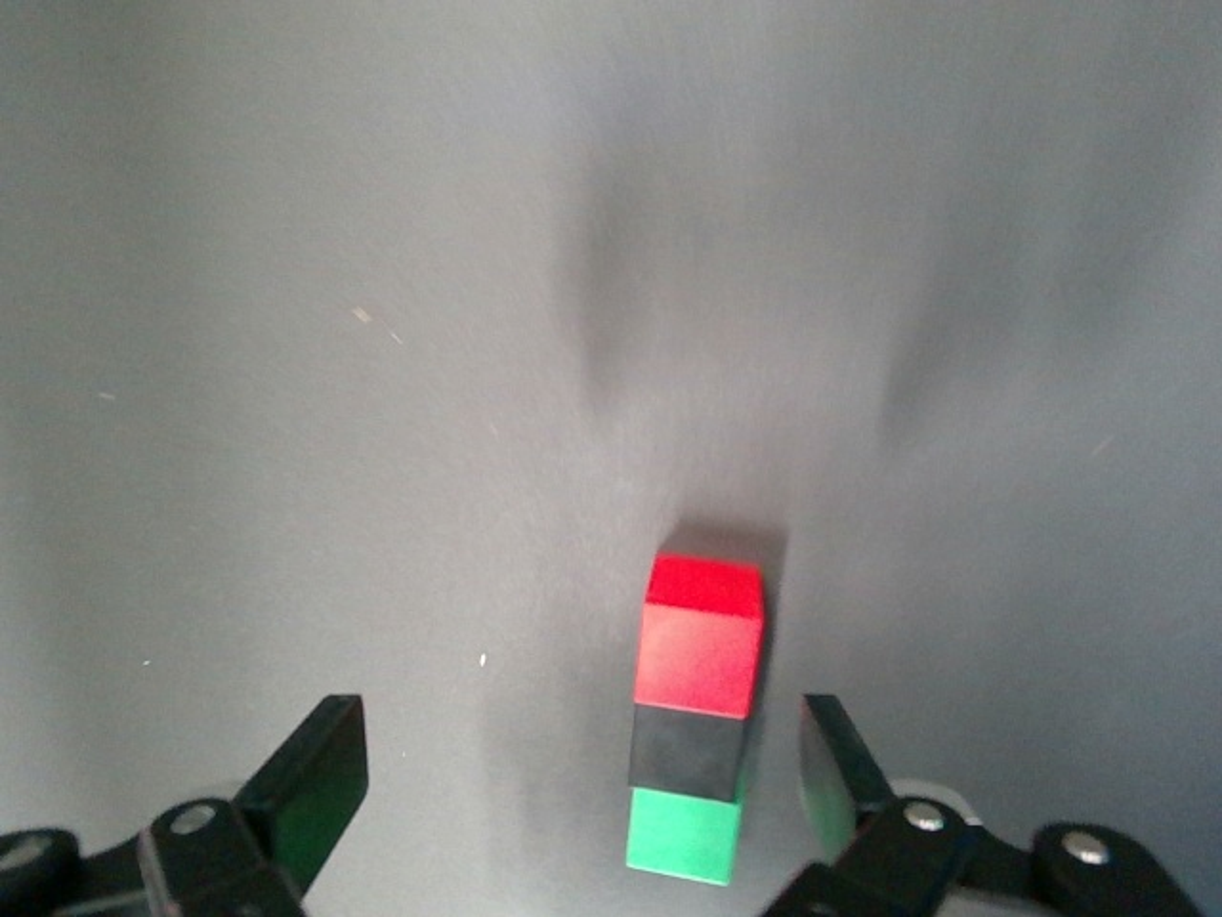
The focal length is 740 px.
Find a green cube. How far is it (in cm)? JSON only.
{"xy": [680, 835], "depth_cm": 23.1}
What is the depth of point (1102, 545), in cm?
22.3
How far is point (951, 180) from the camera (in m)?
0.20
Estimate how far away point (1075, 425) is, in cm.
21.4
